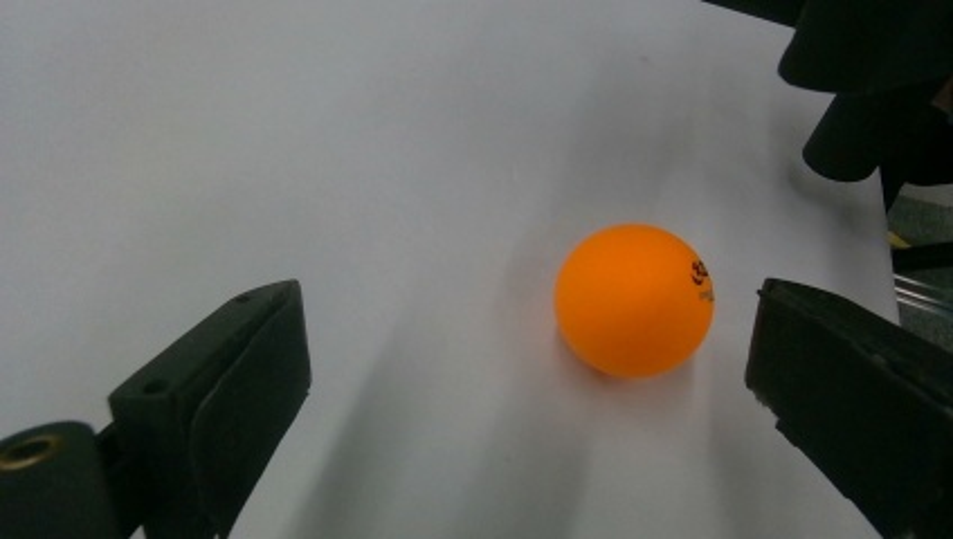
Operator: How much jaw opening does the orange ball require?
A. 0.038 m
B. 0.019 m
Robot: A. 0.038 m
